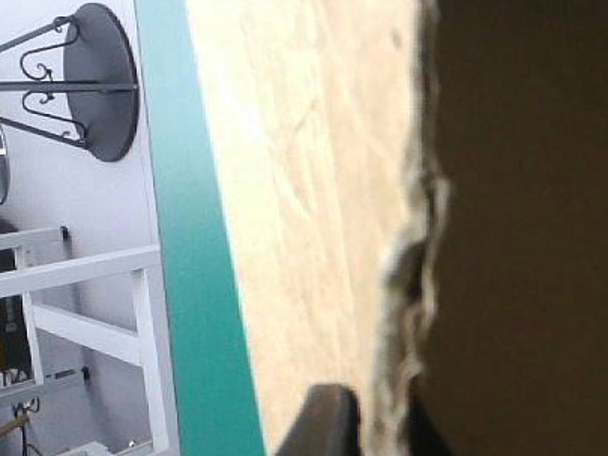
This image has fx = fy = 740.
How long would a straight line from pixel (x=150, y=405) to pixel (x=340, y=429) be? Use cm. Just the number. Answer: 241.1
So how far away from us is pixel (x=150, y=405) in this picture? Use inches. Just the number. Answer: 94.4
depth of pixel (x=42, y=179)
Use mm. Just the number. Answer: 3203
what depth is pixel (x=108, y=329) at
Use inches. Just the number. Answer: 105.0
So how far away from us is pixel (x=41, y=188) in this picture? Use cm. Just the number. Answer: 323.8
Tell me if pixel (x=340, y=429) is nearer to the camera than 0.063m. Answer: No
